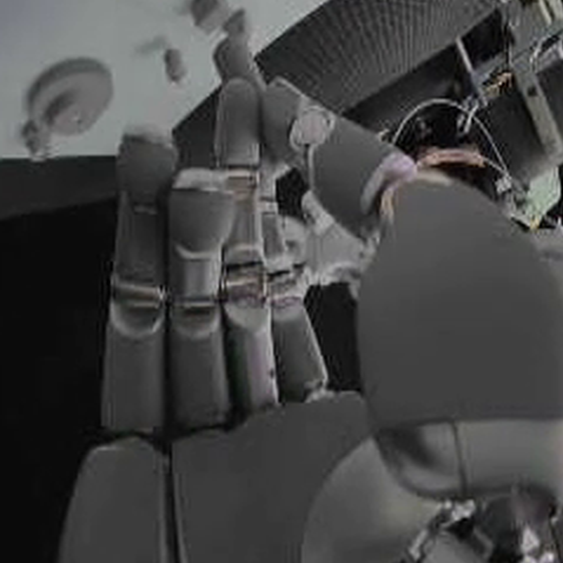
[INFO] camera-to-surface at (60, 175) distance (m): 0.28
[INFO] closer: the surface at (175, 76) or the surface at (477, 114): surface at (175, 76)
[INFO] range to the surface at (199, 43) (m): 0.22
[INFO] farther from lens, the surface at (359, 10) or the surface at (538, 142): surface at (538, 142)
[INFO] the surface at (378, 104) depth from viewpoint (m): 1.19
